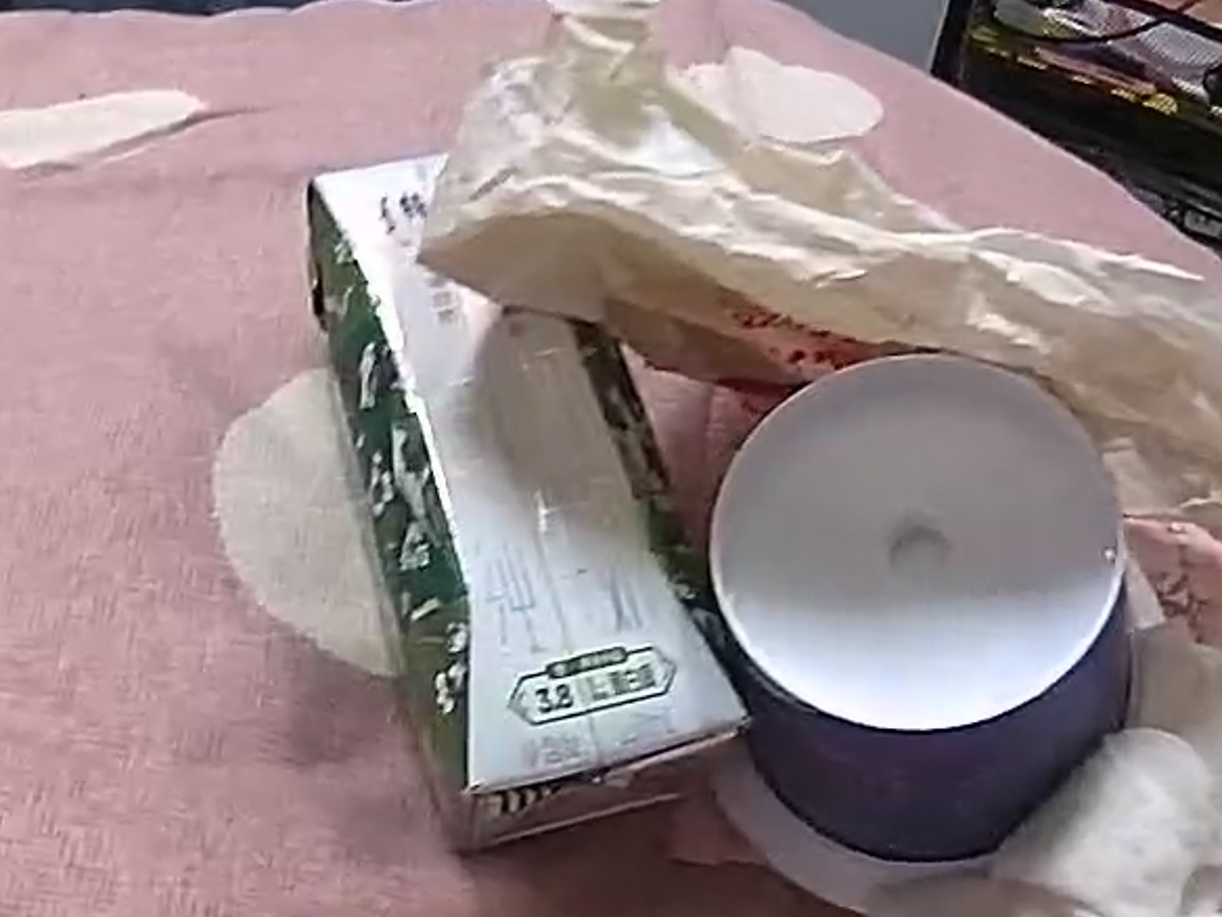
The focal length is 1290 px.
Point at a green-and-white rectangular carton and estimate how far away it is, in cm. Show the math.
Location: (522, 532)
Edges: (360, 524), (654, 443)
Size in the image = sqrt((654 - 360)^2 + (524 - 443)^2) = 305 px
True size: about 5.0 cm
Depth = focal length * true size / size in the image = 1290 * 5.0 / 305 = 21.1 cm
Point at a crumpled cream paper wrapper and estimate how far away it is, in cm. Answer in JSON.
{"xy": [909, 281], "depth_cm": 15.7}
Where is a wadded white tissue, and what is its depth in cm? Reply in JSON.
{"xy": [1160, 846], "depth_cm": 17.6}
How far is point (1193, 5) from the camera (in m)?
0.572
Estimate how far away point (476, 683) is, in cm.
19.0
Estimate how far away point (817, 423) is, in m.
0.197
